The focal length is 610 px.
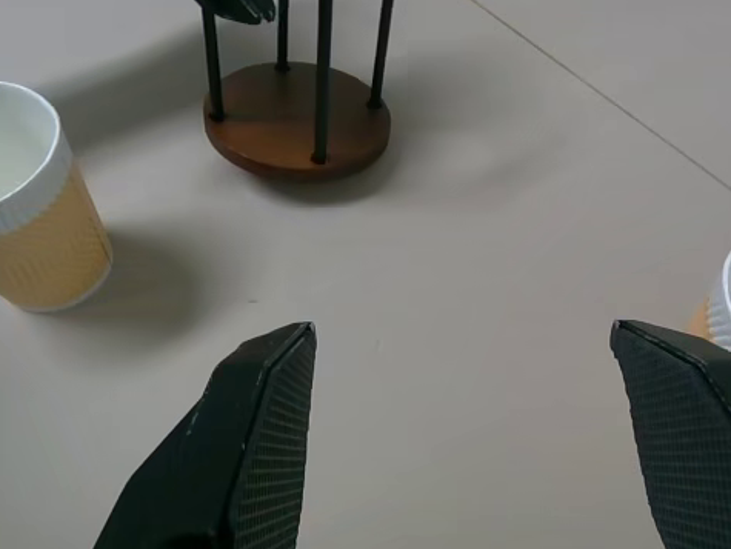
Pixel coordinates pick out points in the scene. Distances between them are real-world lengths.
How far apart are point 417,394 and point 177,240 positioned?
0.147 metres

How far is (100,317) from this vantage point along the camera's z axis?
0.973 feet

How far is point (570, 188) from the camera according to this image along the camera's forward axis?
34.3cm

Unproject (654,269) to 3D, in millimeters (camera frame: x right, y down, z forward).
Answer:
(153, -2, 313)

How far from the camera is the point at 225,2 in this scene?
267 mm

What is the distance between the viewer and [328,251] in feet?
1.033

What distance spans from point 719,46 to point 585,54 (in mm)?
103

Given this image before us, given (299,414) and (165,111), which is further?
(165,111)

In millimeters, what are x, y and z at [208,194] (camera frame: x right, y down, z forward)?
(-85, -43, 336)

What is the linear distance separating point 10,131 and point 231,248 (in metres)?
0.109

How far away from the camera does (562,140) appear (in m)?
0.363

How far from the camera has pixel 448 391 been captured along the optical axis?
0.899ft

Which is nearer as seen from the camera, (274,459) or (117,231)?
(274,459)

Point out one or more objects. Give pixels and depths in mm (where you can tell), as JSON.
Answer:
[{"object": "counter", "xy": [531, 186], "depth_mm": 343}, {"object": "wire cup holder", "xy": [296, 126]}]

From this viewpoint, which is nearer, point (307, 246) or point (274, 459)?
point (274, 459)

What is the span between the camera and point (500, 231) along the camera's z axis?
1.063 feet

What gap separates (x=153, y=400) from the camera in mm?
273

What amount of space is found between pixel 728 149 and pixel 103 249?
1.190 ft
